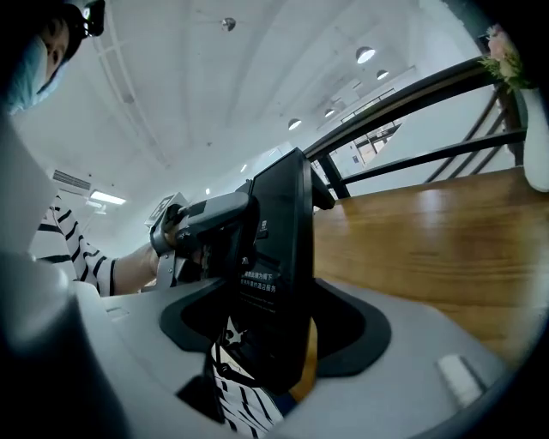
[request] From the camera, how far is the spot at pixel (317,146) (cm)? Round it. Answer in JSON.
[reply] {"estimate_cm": 76}
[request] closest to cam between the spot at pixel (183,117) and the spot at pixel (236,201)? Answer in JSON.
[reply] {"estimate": "spot at pixel (236,201)"}
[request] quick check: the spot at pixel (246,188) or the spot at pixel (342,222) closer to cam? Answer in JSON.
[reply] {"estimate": "spot at pixel (246,188)"}
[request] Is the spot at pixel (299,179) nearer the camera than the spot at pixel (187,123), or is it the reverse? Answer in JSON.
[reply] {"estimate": "spot at pixel (299,179)"}
